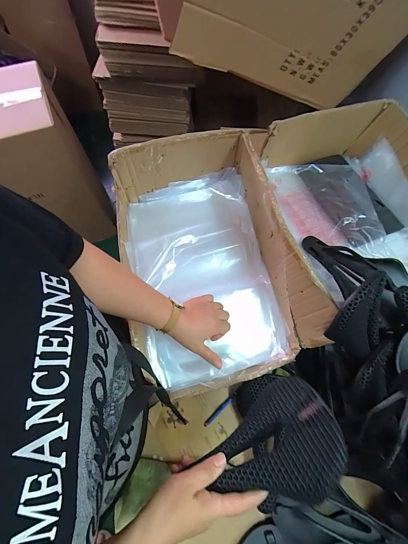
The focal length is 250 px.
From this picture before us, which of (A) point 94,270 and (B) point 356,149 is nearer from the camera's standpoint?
(A) point 94,270

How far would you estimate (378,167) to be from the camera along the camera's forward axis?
589 millimetres

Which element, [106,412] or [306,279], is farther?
[306,279]

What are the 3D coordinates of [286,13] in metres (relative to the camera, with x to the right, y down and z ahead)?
(0.155, -0.484, 0.468)

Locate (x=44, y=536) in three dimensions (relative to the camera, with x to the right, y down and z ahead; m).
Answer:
(-0.093, 0.155, 0.147)

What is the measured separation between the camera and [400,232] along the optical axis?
57.2 centimetres

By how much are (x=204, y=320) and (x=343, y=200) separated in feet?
1.417

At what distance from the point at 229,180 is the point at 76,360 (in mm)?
506

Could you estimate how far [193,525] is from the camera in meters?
0.272

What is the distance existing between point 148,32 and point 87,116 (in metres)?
1.005

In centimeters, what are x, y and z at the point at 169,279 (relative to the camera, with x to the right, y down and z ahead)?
(-7.5, 1.6, 53.9)

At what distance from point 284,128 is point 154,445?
68.3cm

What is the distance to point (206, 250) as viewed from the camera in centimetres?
56.0

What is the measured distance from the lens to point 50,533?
0.149 meters

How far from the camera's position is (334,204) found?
1.915ft

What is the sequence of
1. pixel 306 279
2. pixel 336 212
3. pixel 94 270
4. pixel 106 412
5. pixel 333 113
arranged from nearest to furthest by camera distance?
pixel 106 412
pixel 94 270
pixel 306 279
pixel 333 113
pixel 336 212

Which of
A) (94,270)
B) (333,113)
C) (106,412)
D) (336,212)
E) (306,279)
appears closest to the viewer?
(106,412)

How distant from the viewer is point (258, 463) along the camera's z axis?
30.3 centimetres

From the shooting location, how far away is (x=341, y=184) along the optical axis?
1.972 feet

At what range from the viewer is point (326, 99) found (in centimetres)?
69.2

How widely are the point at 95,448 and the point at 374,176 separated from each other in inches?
28.89

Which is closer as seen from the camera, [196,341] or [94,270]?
[94,270]

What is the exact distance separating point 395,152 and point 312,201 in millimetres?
197
